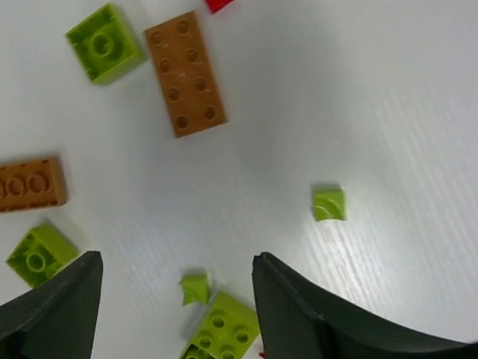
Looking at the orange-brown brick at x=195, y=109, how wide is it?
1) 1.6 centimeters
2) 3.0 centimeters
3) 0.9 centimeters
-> 2) 3.0 centimeters
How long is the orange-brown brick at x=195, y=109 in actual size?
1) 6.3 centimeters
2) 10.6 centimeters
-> 1) 6.3 centimeters
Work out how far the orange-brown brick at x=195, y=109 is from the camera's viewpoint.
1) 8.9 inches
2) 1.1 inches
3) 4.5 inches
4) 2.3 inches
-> 1) 8.9 inches
